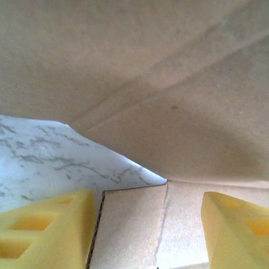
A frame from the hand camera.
Which of these is closer to the viewer: the table at (x=20, y=152) or the point at (x=114, y=226)? -> table at (x=20, y=152)
Give me the range from the camera to the point at (x=7, y=174). Answer in cm. Leave out the unit. -> 8
Estimate how far from the lens the point at (x=181, y=212) is. Answer in cm. Leave out the unit. -> 13
depth of the point at (x=35, y=163)
Answer in cm. Leave out the unit. -> 9
